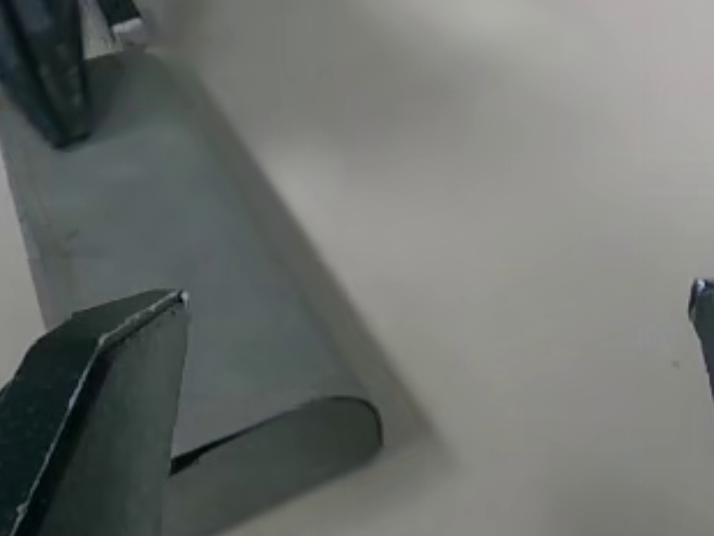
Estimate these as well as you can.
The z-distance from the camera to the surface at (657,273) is 21.9 cm.
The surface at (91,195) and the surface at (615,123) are 14.6 cm apart.
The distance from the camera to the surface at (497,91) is 27.5 cm.
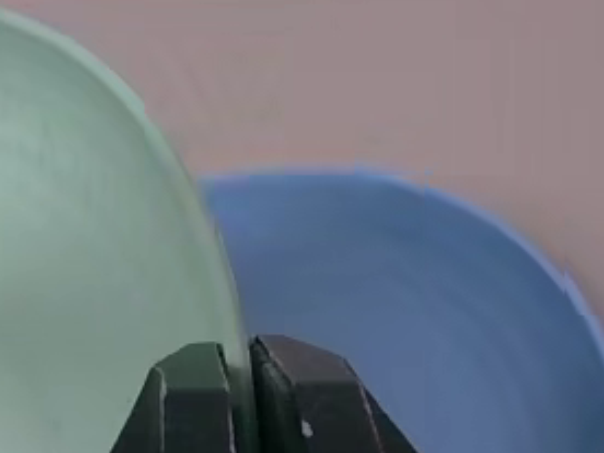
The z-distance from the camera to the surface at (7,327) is 13.2 cm.
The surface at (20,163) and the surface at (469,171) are 17.1 cm apart.
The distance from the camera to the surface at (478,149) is 28.7 cm.
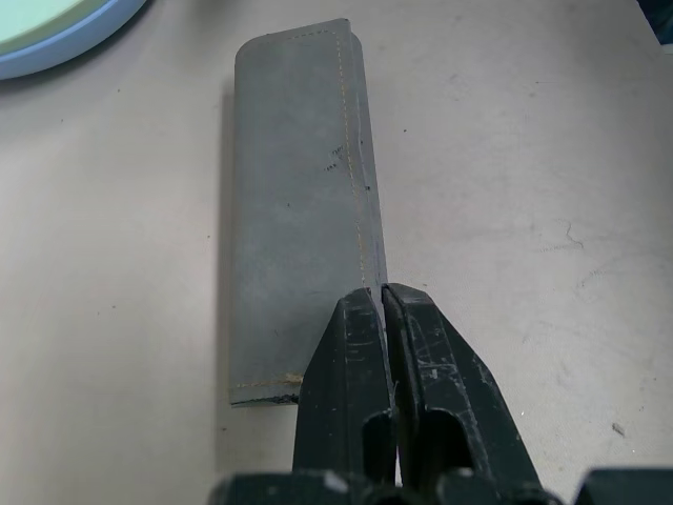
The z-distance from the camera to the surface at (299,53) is 15.0 cm.
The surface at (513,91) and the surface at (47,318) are 21.9 cm apart.
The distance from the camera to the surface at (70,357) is 16.2 cm.
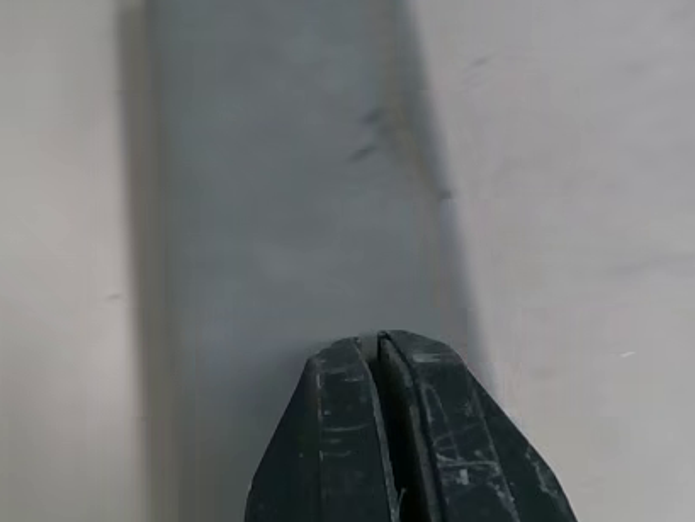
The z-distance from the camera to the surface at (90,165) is 14.2 cm.
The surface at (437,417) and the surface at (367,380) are 1.0 cm apart.
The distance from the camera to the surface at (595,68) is 14.7 cm.
